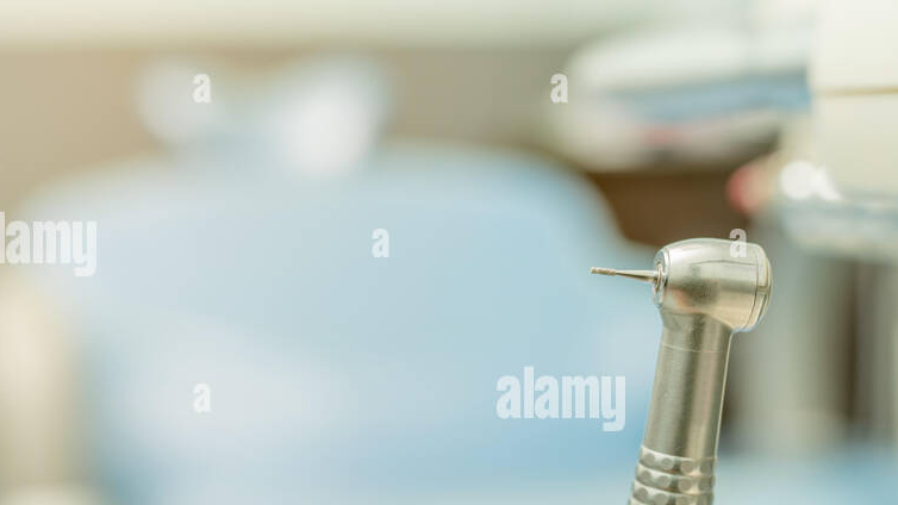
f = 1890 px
Query: how long the handpiece head near (709,281) is in mm? Return JSON.
Result: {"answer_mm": 21}
Query: The handpiece head near (709,281) is how far from the camera in mm? Return JSON.
Result: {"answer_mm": 222}
